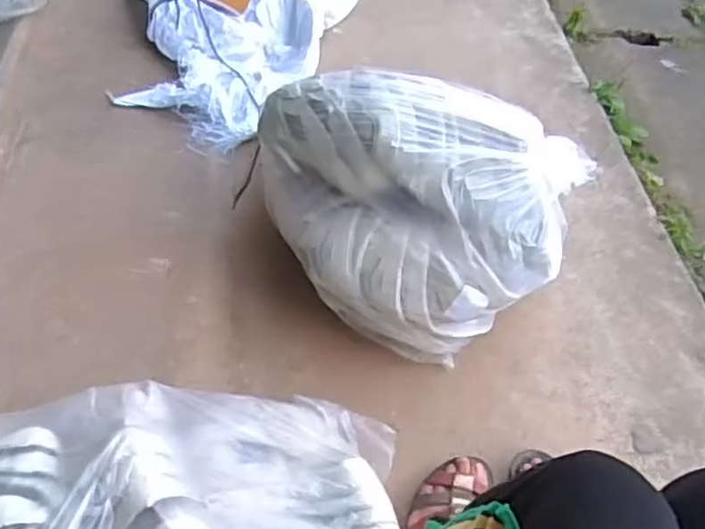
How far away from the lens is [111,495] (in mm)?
566

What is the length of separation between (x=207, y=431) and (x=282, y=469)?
92 millimetres

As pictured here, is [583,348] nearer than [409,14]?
Yes

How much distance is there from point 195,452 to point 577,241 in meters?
0.65

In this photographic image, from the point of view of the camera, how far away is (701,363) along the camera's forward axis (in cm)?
87.2

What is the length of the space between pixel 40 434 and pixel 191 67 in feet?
2.53

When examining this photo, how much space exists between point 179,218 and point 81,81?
0.39 meters

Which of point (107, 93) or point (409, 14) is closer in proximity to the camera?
point (107, 93)

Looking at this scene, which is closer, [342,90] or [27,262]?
[342,90]

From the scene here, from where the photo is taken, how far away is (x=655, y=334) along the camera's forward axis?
2.995 feet

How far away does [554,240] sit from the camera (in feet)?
2.73

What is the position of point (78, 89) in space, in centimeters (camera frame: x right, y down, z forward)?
(-47.6, -30.5, 121.8)

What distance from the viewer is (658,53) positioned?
139.3 cm

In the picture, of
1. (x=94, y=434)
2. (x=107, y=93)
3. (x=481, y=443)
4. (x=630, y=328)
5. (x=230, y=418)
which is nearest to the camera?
(x=94, y=434)

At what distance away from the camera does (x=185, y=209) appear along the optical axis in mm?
1045

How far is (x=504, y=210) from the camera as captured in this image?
2.549 feet

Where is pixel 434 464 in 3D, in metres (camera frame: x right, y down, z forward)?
(0.098, 0.237, 0.802)

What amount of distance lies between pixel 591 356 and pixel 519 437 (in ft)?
0.49

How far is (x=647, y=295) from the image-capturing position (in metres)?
0.95

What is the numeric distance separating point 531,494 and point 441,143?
50.4 cm

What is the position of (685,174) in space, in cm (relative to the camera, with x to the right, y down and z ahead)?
(56.3, -15.2, 111.9)

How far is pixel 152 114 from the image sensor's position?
117.8 cm

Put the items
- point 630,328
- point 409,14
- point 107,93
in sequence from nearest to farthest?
point 630,328 → point 107,93 → point 409,14
